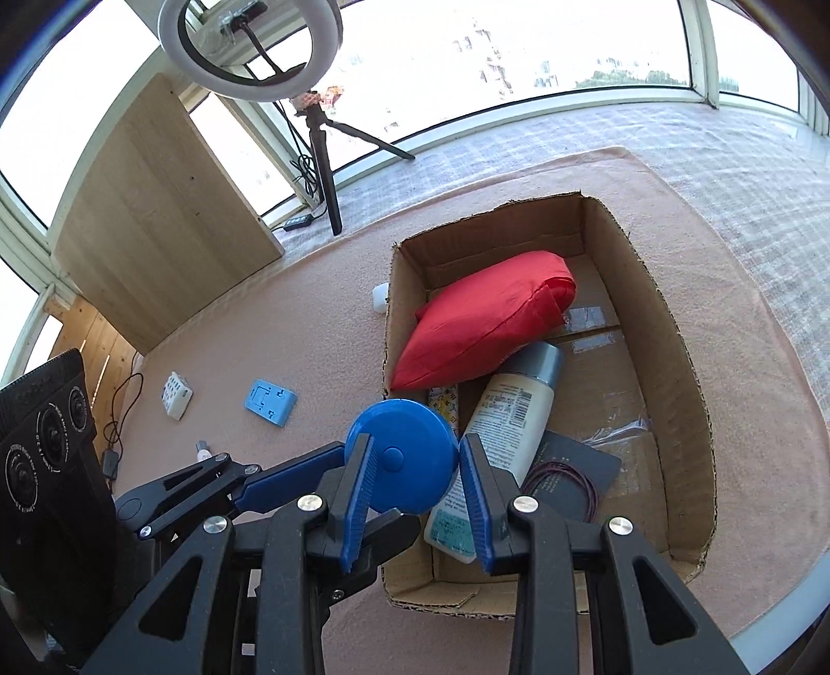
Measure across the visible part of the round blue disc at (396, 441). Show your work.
Physical size ≈ 4.4 cm
Edge pixels: (376, 403), (432, 507)
Apparent size = √((432 - 376)² + (507 - 403)²) = 118 px
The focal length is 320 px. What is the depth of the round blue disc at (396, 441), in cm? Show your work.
Distance = focal length · physical size / apparent size = 320 · 4.4 / 118 = 11.9 cm
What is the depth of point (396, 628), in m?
0.164
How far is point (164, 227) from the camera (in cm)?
38.6
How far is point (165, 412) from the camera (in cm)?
42.1
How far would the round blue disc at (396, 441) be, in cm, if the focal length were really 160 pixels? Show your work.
Distance = focal length · physical size / apparent size = 160 · 4.4 / 118 = 6.0 cm
